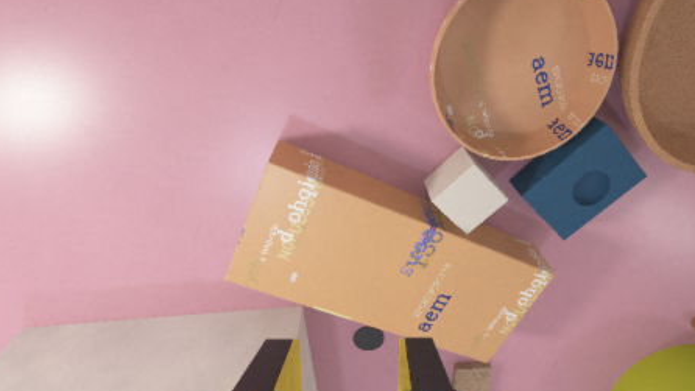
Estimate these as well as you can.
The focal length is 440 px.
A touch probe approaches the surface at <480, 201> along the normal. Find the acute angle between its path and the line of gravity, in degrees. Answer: 0
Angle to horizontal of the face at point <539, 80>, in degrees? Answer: 0
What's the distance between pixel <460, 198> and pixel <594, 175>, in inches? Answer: 3.5
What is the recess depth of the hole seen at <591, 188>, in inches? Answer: 0.2
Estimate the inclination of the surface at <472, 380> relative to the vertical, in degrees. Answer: 90
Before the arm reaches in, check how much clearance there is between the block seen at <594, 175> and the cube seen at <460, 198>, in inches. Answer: 0.4
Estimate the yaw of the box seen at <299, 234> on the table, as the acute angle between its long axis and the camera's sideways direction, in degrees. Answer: 23
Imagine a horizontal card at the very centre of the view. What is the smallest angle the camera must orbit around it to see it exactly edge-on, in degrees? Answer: 65
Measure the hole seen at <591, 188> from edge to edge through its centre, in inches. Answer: 0.9
